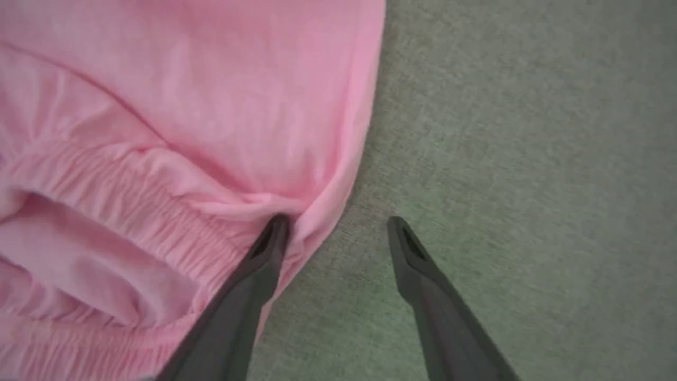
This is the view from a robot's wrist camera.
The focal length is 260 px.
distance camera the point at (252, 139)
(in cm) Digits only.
10.7

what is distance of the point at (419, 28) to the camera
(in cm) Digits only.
11.4

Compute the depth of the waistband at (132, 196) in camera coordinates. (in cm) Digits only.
9.8

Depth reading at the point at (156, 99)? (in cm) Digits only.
10.2

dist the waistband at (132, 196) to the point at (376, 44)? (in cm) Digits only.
11.5

